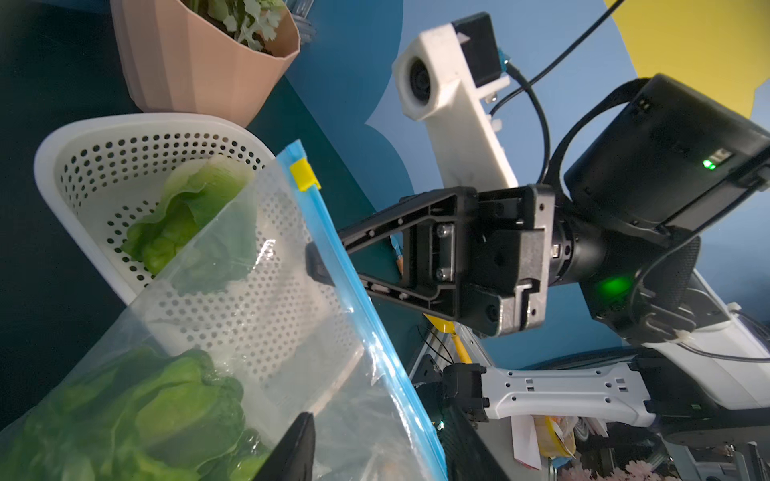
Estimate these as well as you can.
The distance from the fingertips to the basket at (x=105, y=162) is 0.359 metres.
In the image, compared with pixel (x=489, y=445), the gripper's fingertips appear higher.
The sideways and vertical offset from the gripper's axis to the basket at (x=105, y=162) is 0.277 metres left and 0.048 metres up.
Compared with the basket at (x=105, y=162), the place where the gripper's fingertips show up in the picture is lower.
